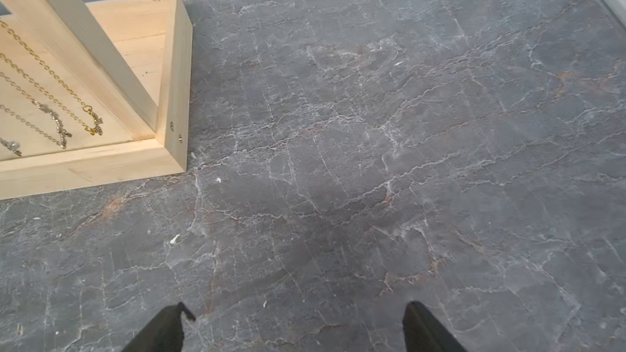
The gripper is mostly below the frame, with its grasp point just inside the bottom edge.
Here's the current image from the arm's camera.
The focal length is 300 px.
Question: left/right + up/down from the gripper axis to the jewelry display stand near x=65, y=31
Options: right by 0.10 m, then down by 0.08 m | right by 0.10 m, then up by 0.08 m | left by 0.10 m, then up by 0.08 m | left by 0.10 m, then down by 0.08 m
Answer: left by 0.10 m, then up by 0.08 m

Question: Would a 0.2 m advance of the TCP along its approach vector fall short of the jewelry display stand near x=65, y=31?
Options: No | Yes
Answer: No

